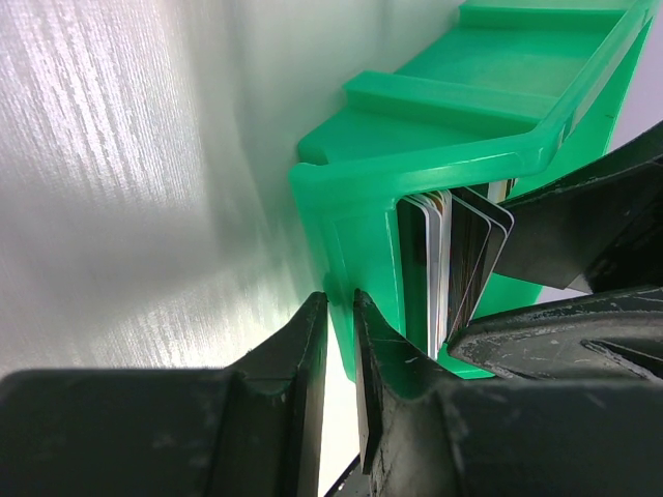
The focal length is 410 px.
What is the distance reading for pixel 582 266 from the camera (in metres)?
0.16

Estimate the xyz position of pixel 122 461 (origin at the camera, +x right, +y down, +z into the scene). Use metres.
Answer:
(-0.016, 0.016, 0.030)

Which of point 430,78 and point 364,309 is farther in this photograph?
point 430,78

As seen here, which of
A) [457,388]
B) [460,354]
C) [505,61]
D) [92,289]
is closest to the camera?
[457,388]

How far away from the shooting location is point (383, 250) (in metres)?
0.13

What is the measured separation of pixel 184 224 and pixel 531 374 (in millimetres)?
116

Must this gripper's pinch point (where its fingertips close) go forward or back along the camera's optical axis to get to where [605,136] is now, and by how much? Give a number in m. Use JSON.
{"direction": "forward", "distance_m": 0.071}

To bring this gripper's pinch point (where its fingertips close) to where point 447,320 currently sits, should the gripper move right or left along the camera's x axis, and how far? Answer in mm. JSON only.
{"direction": "right", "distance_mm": 45}

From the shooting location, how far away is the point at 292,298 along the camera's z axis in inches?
6.89

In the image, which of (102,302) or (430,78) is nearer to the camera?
(102,302)

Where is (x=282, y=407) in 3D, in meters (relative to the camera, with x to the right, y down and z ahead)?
(-0.006, 0.018, 0.045)

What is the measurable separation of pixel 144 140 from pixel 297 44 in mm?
59

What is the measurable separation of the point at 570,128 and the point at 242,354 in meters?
0.14

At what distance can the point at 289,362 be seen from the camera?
8.2 cm

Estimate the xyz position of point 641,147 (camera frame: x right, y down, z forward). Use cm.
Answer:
(10.7, -3.6, 14.1)

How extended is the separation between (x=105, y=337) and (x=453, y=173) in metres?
0.10

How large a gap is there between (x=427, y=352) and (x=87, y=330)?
12.3 cm

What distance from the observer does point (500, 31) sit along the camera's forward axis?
182mm

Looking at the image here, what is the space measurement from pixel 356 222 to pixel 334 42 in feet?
0.22

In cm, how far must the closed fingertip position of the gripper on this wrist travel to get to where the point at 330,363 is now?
8.7

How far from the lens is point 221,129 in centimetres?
11.7

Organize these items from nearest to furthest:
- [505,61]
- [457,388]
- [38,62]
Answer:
1. [457,388]
2. [38,62]
3. [505,61]

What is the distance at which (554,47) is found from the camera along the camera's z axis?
0.16m

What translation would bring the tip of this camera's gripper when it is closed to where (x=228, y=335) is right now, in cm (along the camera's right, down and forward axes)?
(-4.1, 1.3, 0.2)

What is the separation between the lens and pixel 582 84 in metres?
0.12

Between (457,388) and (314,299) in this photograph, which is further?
(314,299)

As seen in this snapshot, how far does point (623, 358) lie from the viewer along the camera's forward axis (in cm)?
11.4
